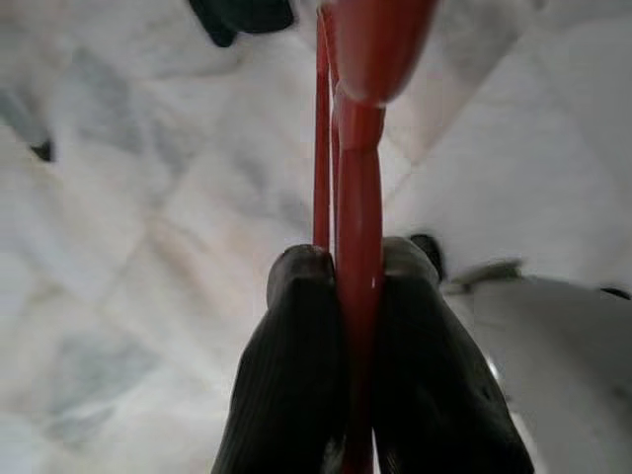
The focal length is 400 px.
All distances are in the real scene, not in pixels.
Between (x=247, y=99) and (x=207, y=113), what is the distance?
0.224 ft

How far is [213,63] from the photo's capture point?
2.068 feet

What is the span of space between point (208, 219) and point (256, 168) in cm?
11.5

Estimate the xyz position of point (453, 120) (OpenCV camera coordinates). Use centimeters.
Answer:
(19.6, -16.9, 58.6)

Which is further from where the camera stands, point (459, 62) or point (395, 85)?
point (459, 62)

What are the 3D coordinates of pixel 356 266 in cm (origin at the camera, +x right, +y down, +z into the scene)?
(0.6, 0.5, 6.9)

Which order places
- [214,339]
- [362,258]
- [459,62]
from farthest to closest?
[214,339] → [459,62] → [362,258]

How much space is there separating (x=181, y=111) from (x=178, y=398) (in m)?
0.48

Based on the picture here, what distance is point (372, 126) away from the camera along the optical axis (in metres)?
0.07

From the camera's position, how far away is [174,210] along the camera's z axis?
66.2 centimetres

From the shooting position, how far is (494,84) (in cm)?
57.5

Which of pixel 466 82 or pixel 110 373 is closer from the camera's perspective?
pixel 466 82

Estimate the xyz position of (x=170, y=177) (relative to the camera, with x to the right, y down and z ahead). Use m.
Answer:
(-0.244, -0.097, 0.658)

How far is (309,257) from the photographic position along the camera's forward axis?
8.0cm

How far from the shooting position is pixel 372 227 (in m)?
0.07

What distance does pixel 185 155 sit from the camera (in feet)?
2.13

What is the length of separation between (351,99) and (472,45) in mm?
606

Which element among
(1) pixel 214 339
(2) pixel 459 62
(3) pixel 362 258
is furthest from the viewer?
(1) pixel 214 339

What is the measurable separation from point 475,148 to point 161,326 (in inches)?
22.72

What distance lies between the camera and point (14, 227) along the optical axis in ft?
2.52

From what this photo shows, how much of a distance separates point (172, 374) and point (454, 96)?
635 millimetres

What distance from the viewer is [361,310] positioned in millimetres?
68
